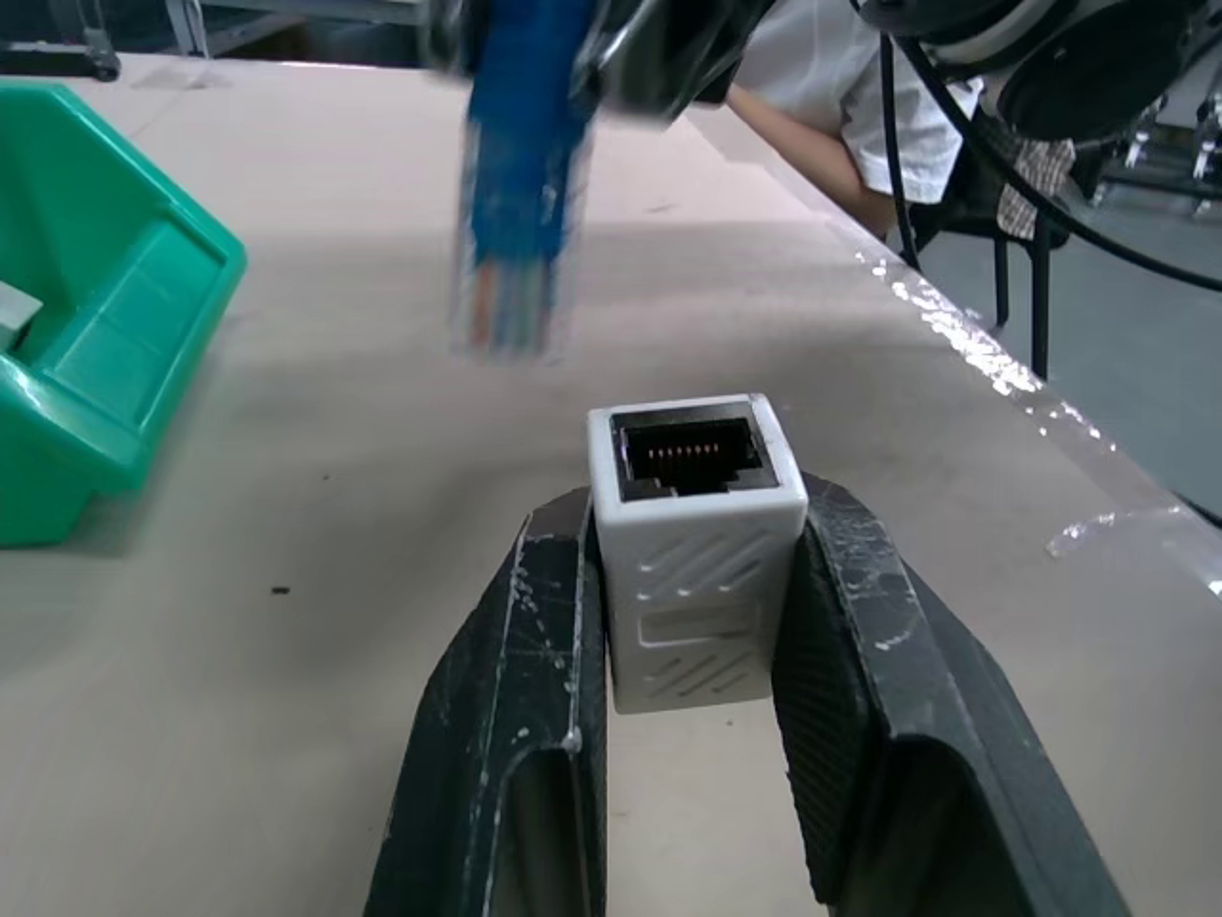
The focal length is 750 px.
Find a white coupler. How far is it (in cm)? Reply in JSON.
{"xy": [692, 547], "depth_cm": 7.7}
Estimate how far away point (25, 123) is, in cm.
20.8
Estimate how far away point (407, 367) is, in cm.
24.4
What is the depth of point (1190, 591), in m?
0.18
